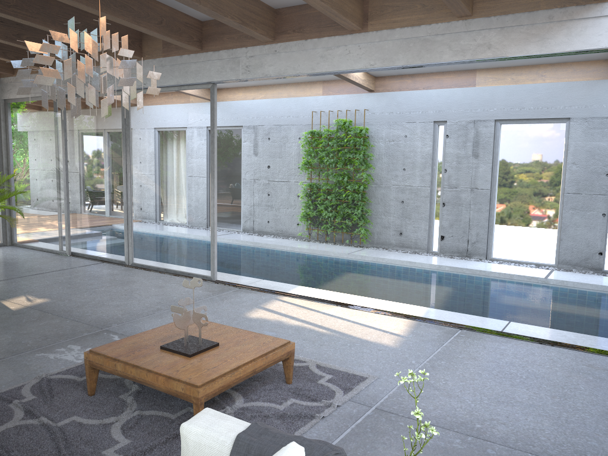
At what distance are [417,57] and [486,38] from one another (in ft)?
2.28

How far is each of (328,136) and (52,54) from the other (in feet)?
17.1

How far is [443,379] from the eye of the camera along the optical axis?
13.9 feet

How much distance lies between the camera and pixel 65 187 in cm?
900

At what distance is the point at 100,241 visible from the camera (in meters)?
8.77

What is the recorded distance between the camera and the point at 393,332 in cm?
535

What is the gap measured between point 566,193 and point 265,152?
6206mm

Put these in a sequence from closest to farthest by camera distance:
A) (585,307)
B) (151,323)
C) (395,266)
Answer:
(151,323)
(585,307)
(395,266)

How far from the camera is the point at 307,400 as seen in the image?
149 inches

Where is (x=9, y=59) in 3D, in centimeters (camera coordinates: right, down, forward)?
(-460, -263, 822)

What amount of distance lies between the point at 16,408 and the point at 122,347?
30.4 inches

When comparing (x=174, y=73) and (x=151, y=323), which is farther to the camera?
(x=174, y=73)

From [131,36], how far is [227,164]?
5.35 metres

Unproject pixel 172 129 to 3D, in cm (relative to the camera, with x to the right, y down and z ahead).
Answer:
(-191, -142, 763)

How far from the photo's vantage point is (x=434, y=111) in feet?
31.9

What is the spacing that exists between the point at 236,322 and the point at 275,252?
187 inches

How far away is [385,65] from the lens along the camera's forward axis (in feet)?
18.5

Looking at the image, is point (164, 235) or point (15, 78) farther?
point (15, 78)

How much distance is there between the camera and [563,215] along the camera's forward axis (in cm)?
871

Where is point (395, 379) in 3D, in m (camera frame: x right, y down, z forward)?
(0.73, 1.21, 4.21)

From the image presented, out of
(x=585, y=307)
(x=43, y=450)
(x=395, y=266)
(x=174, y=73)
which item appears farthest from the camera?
(x=395, y=266)

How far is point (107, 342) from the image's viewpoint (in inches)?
193

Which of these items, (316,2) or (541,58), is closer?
(316,2)
